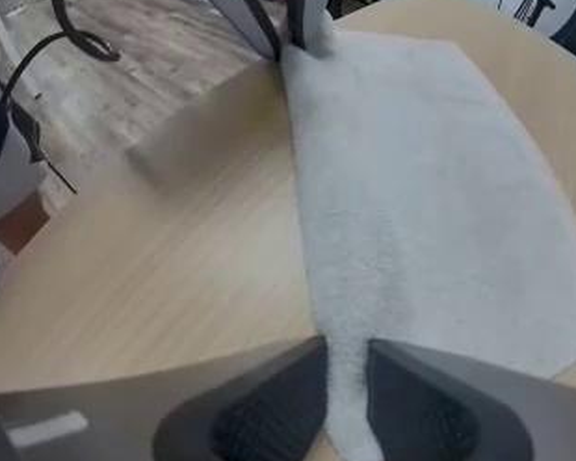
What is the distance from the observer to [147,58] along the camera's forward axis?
148.6cm

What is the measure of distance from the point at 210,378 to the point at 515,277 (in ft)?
0.494

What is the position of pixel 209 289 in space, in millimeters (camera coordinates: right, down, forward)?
(-35, 26, 127)

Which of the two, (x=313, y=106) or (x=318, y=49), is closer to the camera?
(x=313, y=106)

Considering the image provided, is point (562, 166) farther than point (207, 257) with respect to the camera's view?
Yes

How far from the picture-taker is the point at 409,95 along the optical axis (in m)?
0.181

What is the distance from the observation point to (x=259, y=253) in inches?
5.26

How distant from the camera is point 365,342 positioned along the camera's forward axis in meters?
0.126

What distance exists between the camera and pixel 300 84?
177 mm

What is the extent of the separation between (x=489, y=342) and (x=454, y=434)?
77 mm

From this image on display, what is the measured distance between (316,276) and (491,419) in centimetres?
9.0

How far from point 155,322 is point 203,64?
1.682 meters

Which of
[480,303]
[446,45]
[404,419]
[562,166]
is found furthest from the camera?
[446,45]

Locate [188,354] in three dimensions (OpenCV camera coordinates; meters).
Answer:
(-0.042, 0.051, 0.115)

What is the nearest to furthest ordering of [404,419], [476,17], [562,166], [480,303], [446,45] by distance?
1. [404,419]
2. [480,303]
3. [562,166]
4. [446,45]
5. [476,17]

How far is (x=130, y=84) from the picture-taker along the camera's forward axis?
4.526 ft

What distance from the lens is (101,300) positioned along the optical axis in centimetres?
12.5

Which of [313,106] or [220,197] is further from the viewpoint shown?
[313,106]

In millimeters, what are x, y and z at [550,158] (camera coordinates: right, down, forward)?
(206, -54, 157)

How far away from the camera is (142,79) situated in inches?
54.94

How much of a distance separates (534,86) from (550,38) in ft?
5.061

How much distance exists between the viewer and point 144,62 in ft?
4.819

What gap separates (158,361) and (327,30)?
0.821ft
